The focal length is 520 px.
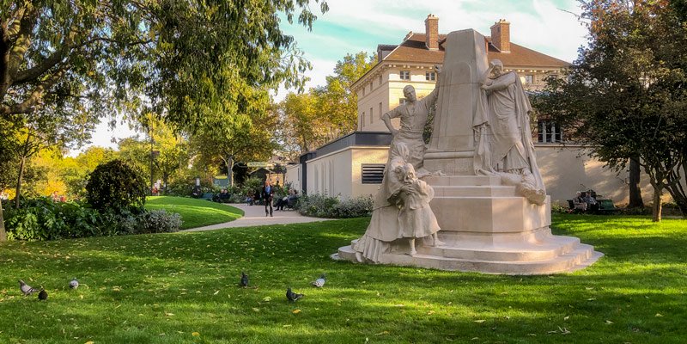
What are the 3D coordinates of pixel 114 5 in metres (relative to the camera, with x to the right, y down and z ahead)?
(-3.80, -2.76, 8.57)

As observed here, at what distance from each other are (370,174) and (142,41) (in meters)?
16.9

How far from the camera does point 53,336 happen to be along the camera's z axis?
4691mm

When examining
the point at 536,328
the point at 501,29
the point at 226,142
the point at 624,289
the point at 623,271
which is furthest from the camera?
the point at 226,142

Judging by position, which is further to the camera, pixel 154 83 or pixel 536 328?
pixel 154 83

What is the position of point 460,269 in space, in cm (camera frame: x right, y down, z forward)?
(189, 157, 830)

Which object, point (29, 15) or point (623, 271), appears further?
point (29, 15)

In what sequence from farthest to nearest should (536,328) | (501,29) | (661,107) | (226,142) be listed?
(226,142), (501,29), (661,107), (536,328)

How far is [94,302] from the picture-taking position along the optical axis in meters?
6.20

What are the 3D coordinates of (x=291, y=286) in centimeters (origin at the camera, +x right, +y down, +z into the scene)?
(-71, 157, 707)

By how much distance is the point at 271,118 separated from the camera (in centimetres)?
5494

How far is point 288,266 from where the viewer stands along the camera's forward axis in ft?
29.9

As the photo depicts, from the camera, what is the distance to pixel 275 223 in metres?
20.2

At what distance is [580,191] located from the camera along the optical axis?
29.8 meters

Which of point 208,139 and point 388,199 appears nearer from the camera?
point 388,199

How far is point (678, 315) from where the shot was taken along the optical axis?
539 cm

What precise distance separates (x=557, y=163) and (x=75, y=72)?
25534mm

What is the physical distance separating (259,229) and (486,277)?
32.9 ft

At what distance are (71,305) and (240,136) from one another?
148 ft

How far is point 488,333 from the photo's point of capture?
188 inches

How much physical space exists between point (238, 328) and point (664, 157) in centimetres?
1895

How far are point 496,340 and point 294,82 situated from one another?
8.76 m

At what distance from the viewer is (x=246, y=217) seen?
25109 millimetres
